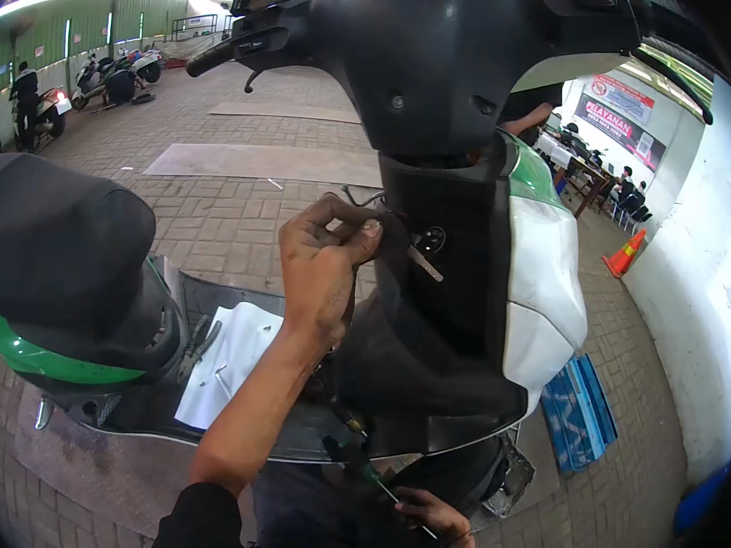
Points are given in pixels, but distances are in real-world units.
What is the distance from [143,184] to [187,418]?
1.88 metres

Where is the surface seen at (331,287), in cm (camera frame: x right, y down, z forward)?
(-2.4, 1.0, 20.4)

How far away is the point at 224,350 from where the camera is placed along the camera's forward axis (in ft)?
1.77

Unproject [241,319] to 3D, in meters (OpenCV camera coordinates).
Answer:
(-0.277, 0.103, 0.584)

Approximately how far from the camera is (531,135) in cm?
128.3

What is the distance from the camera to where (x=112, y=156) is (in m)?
1.59

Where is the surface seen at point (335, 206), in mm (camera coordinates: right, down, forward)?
(-25, -58, 235)

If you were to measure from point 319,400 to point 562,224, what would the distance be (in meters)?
0.56

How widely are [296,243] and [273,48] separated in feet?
0.75

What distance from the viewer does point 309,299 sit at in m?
0.21

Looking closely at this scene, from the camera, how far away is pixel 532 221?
0.14 m

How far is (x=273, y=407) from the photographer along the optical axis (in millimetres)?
234

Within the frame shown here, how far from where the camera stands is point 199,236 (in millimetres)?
1308

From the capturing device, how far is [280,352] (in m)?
0.22

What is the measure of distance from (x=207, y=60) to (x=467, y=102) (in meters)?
0.35

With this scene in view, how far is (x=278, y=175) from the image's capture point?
1.89 meters
